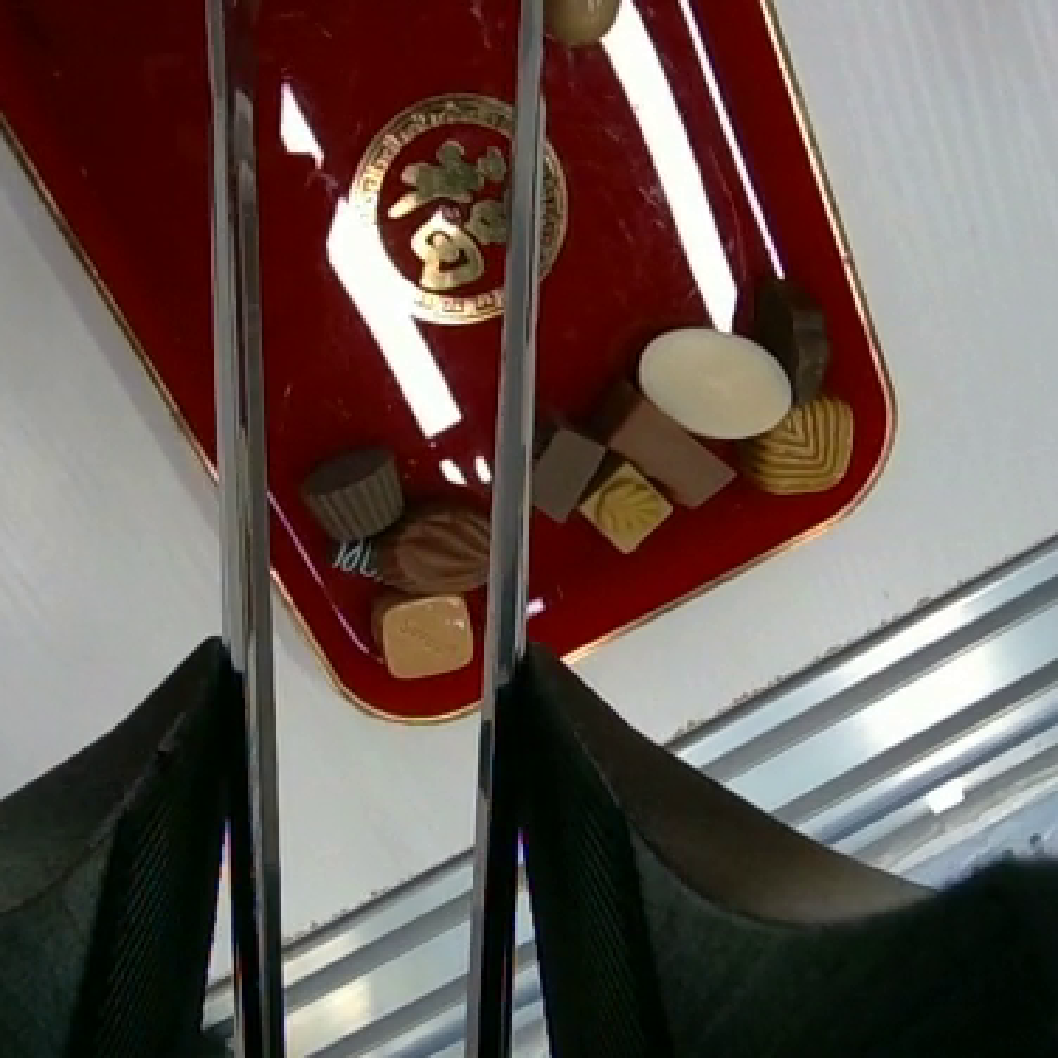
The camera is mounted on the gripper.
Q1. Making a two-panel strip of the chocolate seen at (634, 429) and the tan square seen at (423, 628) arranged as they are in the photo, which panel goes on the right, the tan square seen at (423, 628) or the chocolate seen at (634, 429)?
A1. the chocolate

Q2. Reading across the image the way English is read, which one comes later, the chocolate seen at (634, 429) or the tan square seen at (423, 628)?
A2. the chocolate

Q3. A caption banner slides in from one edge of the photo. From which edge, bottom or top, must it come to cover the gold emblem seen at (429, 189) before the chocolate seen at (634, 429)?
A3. top

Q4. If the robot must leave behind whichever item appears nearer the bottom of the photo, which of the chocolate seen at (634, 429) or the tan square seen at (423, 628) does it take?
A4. the chocolate

